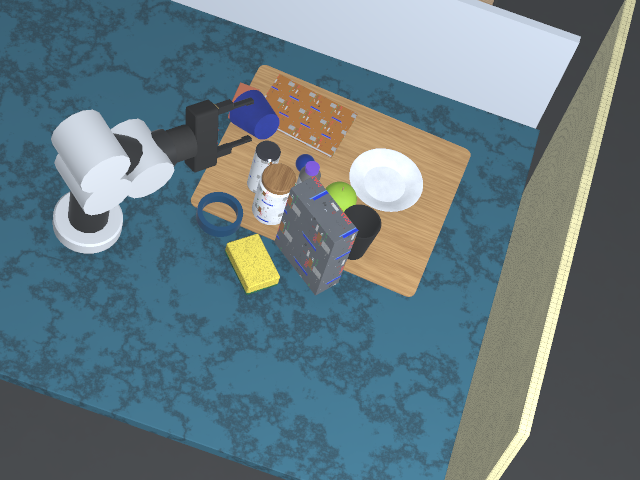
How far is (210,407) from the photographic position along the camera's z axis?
127.87 inches

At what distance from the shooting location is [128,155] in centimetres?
321.5

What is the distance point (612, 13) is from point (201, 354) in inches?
97.00

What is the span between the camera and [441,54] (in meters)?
3.845

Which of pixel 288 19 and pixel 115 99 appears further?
pixel 288 19

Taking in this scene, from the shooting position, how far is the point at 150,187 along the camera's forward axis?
3319mm

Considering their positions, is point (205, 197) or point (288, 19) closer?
point (205, 197)

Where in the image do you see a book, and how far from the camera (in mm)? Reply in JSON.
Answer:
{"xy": [309, 116], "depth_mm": 3644}

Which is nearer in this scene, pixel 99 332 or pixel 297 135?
pixel 99 332

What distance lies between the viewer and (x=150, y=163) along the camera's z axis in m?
3.252

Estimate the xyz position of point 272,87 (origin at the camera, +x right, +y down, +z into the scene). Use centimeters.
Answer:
(-10.6, -34.0, 366.7)

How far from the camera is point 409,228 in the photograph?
3.550m

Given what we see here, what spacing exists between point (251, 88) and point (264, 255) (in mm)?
405

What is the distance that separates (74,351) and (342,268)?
572 mm

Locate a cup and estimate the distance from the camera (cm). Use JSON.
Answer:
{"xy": [365, 226], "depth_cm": 347.1}

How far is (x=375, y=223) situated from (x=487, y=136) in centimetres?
43.4

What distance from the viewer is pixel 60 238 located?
132.44 inches

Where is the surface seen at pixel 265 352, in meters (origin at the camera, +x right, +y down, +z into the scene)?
(-0.110, 0.228, 3.333)

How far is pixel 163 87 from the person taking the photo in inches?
142.81
